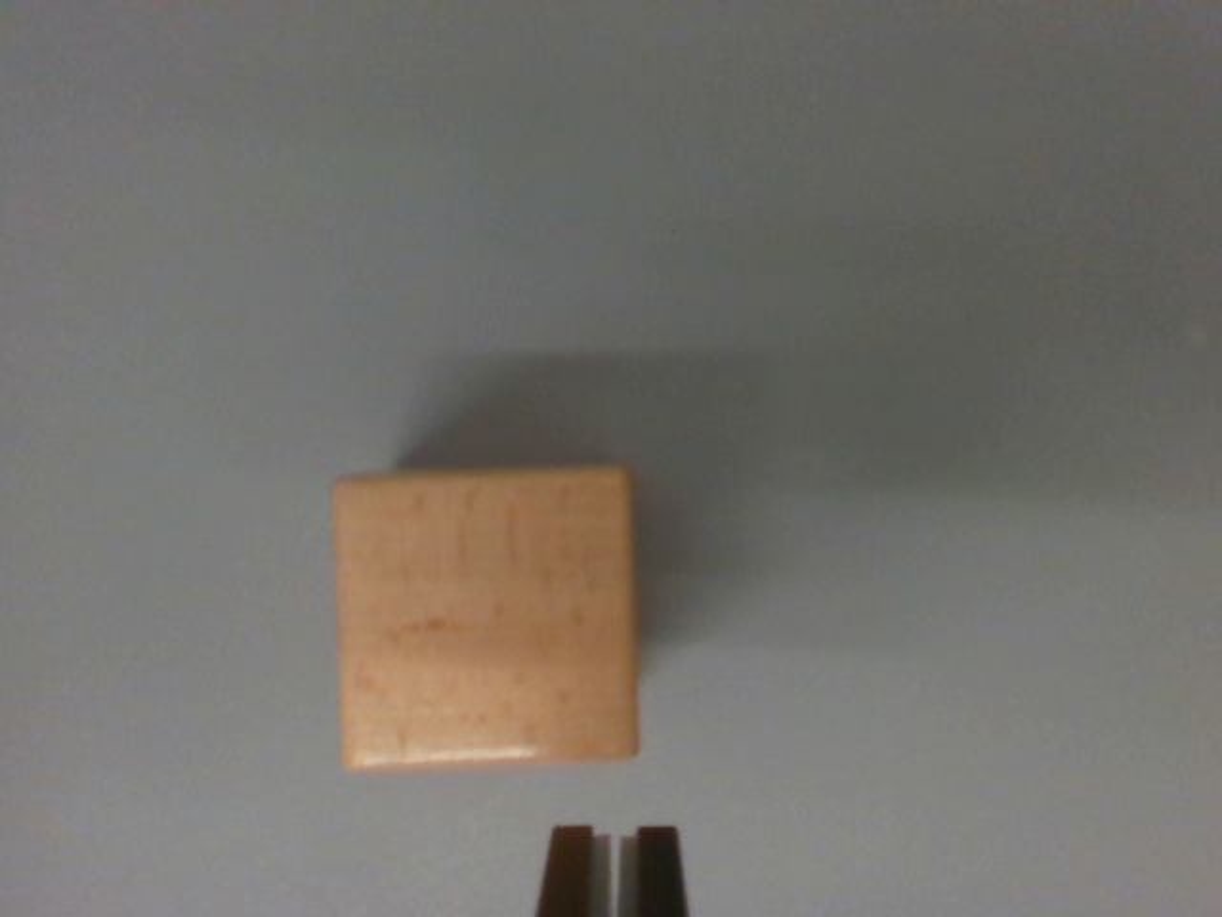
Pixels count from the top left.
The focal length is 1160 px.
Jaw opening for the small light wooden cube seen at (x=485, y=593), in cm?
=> 4.4
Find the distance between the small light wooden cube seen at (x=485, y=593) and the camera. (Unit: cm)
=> 17.2
